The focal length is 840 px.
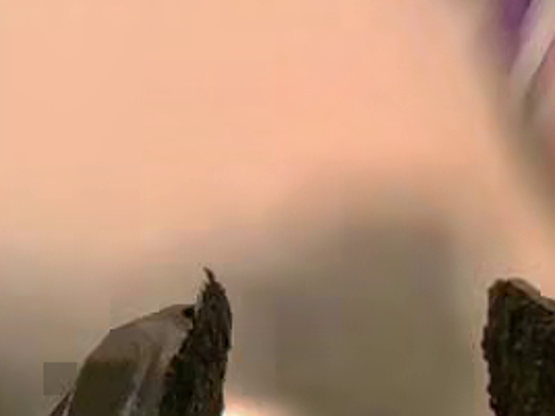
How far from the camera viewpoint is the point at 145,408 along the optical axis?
72mm

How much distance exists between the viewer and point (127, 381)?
0.249 feet

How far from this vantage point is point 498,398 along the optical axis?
109 mm

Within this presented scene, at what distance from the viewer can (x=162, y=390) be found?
0.075m

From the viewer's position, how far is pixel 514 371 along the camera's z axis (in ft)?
0.329
